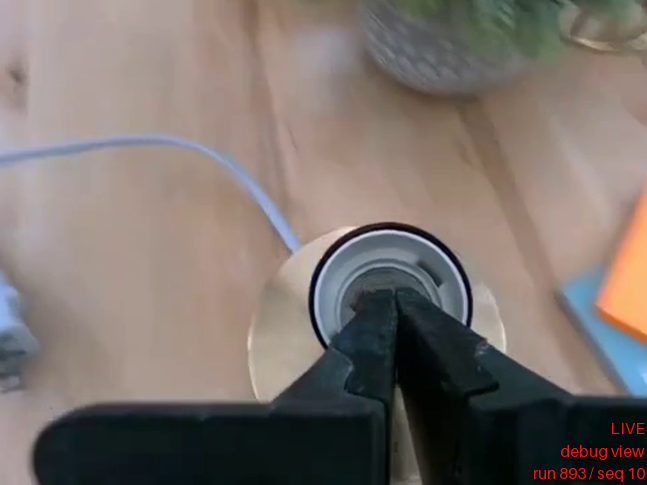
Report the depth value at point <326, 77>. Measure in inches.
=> Roughly 9.1 inches
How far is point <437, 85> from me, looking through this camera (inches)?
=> Roughly 7.8 inches
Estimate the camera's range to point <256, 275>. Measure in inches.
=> Roughly 7.5 inches
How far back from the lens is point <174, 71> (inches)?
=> Roughly 9.4 inches
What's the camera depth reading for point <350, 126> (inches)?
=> Roughly 8.6 inches
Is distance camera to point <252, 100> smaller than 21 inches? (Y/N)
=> Y
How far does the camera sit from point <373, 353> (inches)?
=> Roughly 2.8 inches
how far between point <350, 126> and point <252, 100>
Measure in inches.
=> Roughly 2.1 inches
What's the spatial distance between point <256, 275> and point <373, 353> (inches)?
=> Roughly 4.9 inches
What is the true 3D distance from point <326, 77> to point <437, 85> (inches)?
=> Roughly 2.4 inches
